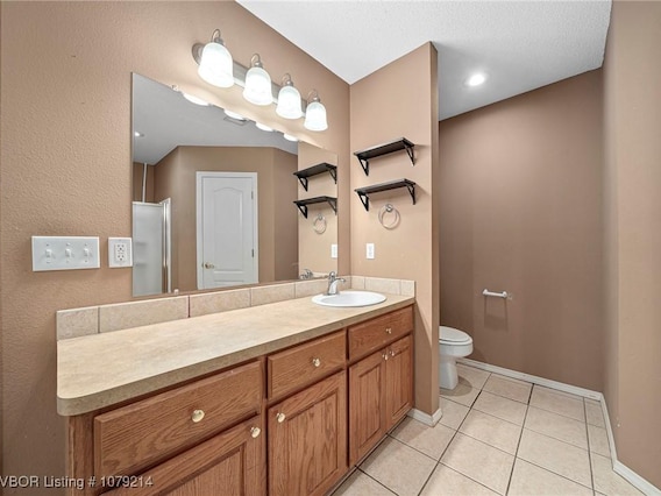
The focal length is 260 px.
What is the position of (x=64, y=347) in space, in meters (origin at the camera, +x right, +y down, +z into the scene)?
(-0.86, 0.33, 0.92)

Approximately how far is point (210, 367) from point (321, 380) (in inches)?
20.0

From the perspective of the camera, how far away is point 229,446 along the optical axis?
83 cm

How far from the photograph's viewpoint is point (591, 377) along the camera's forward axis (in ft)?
6.23

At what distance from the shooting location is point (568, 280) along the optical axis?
199cm

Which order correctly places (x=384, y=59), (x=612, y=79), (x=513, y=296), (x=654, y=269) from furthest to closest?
(x=513, y=296)
(x=384, y=59)
(x=612, y=79)
(x=654, y=269)

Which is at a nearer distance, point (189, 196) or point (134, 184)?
point (134, 184)

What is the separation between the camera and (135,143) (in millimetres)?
1179

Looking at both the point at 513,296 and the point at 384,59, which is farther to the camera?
the point at 513,296

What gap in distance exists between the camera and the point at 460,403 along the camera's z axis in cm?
192

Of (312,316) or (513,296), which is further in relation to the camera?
(513,296)

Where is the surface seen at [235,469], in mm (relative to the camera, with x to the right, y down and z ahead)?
(-293, 696, 849)

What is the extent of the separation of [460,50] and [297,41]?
1107mm

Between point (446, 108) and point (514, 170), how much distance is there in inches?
34.1

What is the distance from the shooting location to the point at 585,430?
1578mm

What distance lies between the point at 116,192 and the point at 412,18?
5.91ft

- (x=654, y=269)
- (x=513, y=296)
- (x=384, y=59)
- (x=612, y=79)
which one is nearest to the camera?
(x=654, y=269)

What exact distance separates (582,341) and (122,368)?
280cm

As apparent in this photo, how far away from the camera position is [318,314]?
4.24 ft

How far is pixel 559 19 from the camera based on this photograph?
1478 millimetres

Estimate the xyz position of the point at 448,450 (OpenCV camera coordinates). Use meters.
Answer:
(0.68, 1.16, 1.48)

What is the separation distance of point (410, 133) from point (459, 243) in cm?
131

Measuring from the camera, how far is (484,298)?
2.40 m
